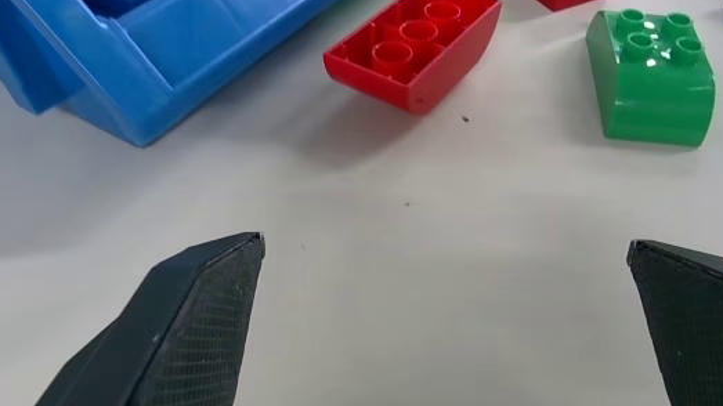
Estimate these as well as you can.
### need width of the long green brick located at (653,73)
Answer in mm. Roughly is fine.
about 40 mm

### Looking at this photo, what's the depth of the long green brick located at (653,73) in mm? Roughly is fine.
about 172 mm

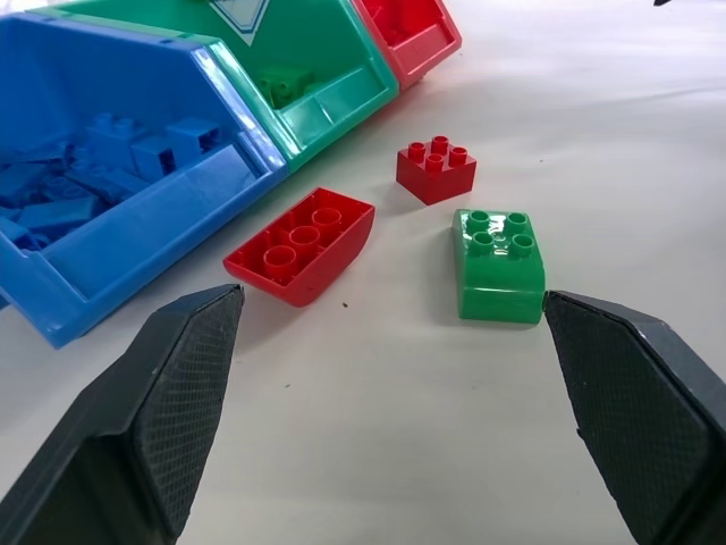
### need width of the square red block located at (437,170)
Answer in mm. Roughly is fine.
about 41 mm

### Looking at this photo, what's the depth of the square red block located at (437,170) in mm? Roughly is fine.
about 230 mm

